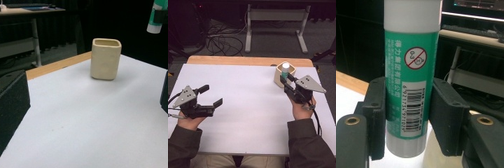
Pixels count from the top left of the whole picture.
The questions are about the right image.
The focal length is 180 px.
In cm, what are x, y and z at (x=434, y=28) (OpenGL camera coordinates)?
(0.6, 2.3, -7.6)

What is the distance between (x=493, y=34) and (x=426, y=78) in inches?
57.96

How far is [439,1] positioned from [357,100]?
0.408 m

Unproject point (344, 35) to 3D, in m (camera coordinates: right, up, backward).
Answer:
(-0.578, 0.375, -1.279)

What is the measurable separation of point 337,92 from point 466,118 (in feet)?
1.459

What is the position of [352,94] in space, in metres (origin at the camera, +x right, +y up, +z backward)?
(-0.184, -0.028, -0.462)

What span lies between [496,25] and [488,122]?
1577 millimetres

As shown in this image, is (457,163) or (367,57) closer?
(457,163)

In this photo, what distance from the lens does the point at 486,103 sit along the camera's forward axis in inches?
82.04

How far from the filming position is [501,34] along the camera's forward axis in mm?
1447

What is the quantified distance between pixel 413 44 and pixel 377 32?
4.756 feet

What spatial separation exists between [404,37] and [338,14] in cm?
134.4

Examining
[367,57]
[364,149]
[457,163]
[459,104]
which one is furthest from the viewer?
[367,57]

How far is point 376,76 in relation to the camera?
1.584m

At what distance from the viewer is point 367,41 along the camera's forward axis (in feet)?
4.597

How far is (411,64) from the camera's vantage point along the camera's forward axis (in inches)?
3.08

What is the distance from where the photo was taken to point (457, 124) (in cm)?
7.8

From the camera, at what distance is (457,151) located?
0.272ft

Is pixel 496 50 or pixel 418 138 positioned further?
pixel 496 50

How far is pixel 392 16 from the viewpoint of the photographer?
7.1 centimetres

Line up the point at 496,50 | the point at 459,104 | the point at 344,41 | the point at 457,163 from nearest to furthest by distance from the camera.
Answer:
the point at 459,104, the point at 457,163, the point at 496,50, the point at 344,41

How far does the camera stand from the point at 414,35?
2.87 inches
